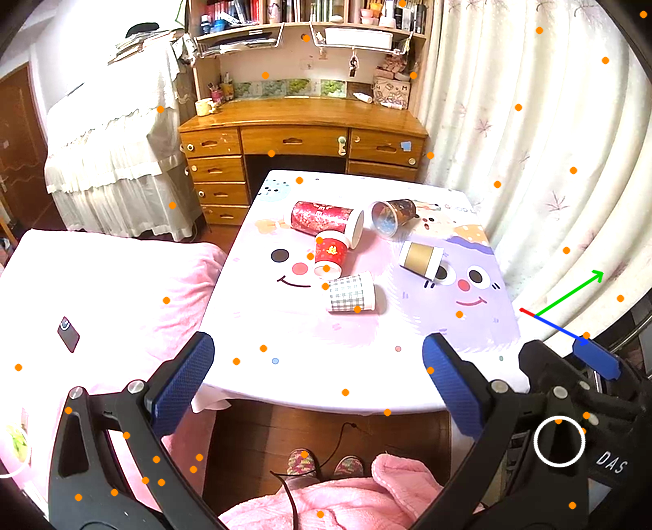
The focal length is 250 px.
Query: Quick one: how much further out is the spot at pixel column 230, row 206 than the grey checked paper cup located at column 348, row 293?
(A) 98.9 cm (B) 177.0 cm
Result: (A)
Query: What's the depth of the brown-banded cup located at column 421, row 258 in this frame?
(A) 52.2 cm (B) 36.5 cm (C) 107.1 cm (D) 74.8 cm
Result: (A)
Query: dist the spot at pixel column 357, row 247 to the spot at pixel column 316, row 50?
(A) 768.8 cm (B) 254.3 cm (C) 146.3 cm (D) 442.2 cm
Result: (C)
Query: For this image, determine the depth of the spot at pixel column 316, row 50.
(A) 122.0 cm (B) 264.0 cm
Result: (A)
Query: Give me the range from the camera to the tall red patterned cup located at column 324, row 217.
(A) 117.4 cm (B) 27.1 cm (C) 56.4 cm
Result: (C)
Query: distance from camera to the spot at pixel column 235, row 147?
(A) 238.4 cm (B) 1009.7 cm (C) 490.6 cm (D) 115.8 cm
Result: (D)
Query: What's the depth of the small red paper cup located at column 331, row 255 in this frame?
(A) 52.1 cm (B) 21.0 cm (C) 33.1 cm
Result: (A)
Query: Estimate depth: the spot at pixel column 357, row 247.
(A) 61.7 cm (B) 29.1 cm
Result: (A)
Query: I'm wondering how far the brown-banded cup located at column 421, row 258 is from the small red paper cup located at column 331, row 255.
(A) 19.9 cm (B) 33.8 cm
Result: (A)
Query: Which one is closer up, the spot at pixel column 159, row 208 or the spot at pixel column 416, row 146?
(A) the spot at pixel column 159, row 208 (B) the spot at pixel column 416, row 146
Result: (B)
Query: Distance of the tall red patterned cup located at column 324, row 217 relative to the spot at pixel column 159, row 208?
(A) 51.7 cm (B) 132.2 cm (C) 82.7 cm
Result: (B)
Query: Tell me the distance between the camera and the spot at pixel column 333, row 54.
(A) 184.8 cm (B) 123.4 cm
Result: (B)
